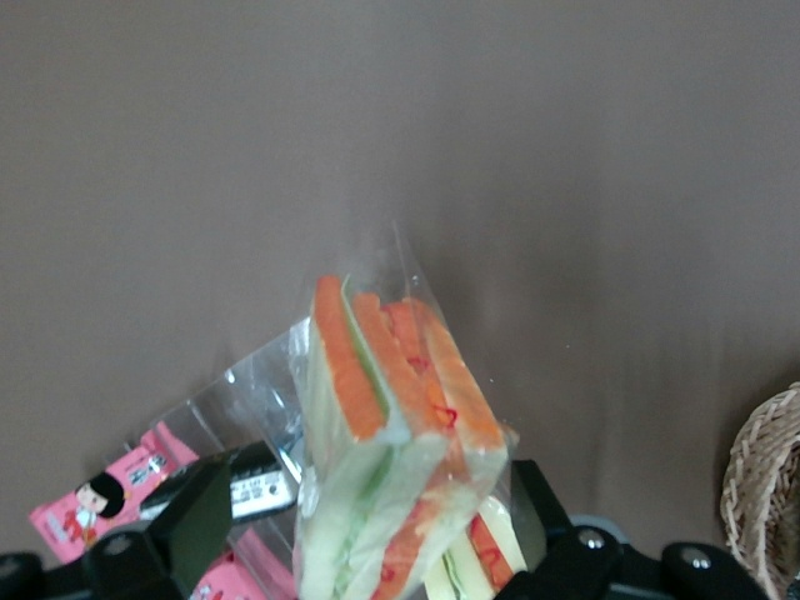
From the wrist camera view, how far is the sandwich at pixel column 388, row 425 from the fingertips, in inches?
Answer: 1.6
